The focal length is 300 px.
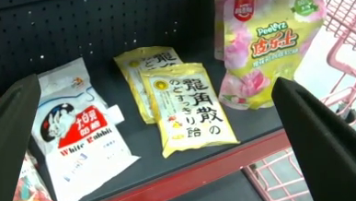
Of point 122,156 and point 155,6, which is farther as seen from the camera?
point 155,6

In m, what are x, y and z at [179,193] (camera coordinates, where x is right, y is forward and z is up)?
(0.002, 0.505, -0.154)

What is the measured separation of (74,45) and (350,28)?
0.485 m

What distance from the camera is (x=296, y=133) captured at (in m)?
0.118

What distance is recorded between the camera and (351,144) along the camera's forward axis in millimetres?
100

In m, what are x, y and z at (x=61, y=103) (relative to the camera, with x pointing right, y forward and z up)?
(-0.191, 0.474, -0.006)

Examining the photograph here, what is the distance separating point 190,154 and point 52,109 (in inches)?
9.28

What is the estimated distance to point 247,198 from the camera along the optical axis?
2.902ft

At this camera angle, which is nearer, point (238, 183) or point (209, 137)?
point (209, 137)

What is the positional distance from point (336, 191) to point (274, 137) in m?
0.489

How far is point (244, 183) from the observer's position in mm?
913

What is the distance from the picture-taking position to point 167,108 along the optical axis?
1.722 ft

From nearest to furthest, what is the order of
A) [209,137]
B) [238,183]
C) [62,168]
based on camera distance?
[62,168] < [209,137] < [238,183]

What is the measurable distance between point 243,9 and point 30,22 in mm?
350

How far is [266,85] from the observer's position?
0.553m

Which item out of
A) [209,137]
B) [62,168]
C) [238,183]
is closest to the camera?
[62,168]

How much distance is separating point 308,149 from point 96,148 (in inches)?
15.15

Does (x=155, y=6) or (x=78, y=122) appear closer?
(x=78, y=122)

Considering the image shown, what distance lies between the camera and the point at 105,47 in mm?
598

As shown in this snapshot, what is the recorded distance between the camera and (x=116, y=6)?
55.0cm

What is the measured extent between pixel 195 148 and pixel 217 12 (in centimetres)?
27.5

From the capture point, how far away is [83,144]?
1.468 ft

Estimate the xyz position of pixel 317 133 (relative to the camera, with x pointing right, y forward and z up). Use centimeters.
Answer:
(4.4, 10.3, -1.1)
